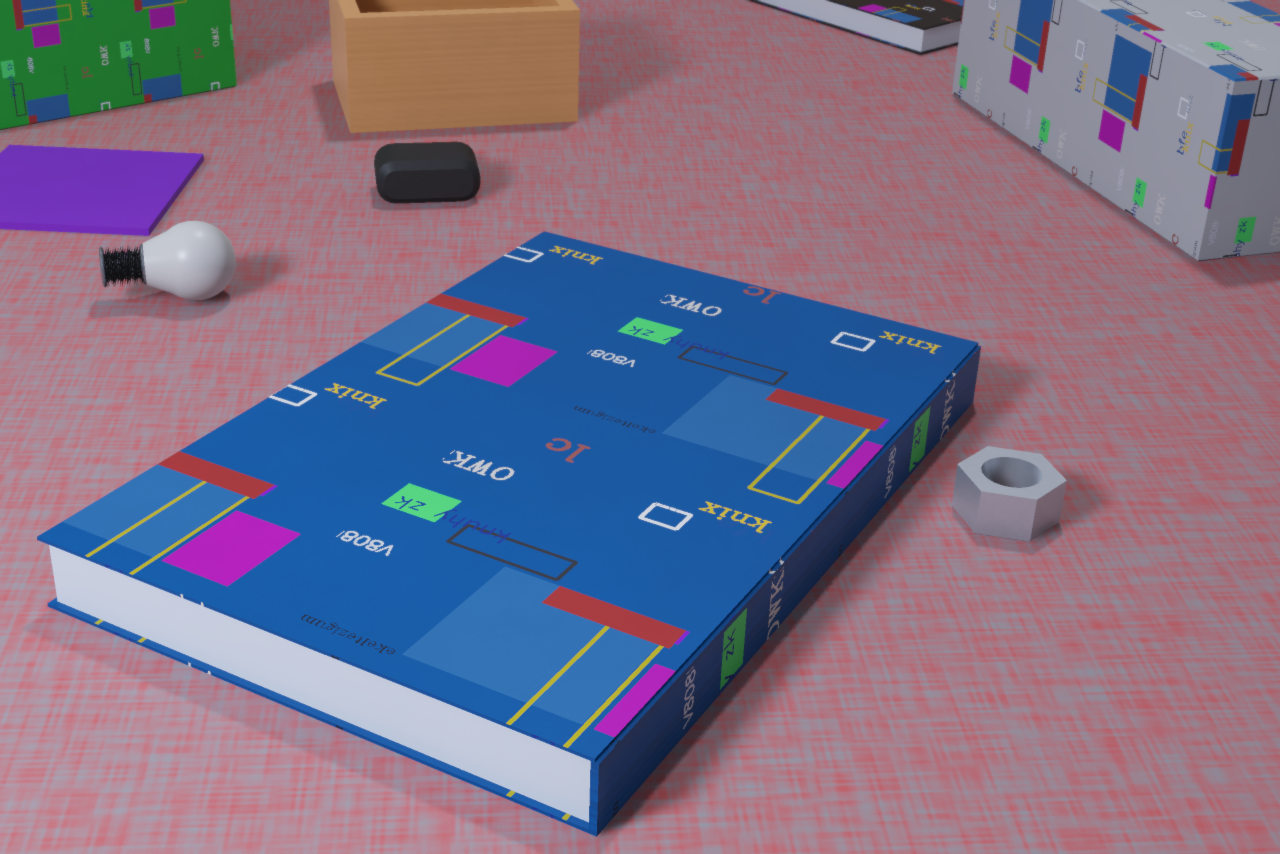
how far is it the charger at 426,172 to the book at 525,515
26.0cm
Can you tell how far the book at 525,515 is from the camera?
43.8cm
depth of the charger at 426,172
66.3cm
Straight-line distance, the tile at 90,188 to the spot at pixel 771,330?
28.7cm
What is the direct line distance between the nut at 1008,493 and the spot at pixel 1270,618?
7.3cm
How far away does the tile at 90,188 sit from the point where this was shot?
66.5cm
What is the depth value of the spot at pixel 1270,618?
44.6cm
